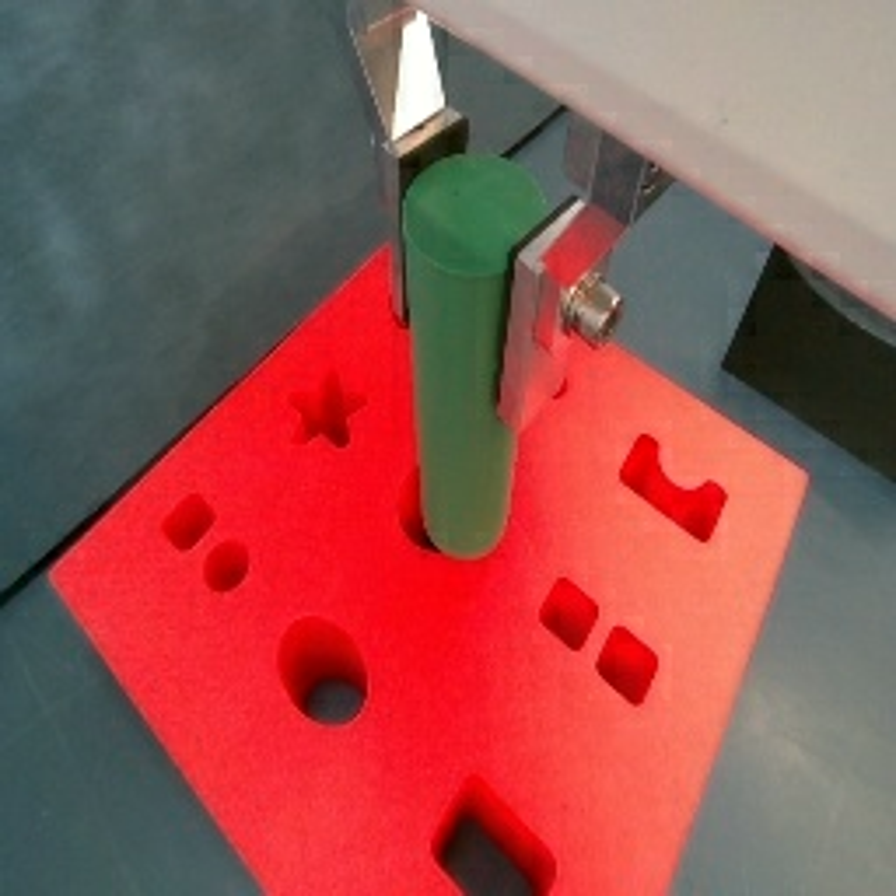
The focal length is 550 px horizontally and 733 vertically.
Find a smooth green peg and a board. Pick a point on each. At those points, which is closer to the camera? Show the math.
Smooth green peg: at (467, 351), depth ≈ 12.9 cm
Board: at (421, 719), depth ≈ 19.1 cm
Compare the depths: 12.9 < 19.1
Closer to the camera: smooth green peg
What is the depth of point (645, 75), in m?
0.065
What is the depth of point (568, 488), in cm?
23.6
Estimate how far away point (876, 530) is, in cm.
28.5
